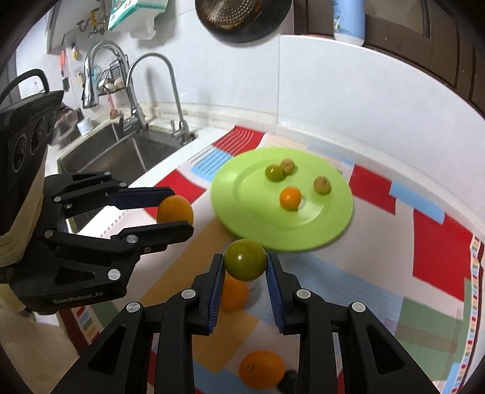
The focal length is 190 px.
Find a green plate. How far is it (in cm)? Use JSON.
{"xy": [245, 198], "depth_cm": 28.0}
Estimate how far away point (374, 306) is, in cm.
16.1
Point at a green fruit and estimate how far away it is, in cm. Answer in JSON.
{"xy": [245, 259], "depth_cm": 10.7}
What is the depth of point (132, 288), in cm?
19.2
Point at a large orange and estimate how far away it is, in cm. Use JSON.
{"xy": [174, 208], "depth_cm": 13.8}
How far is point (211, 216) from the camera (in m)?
0.267
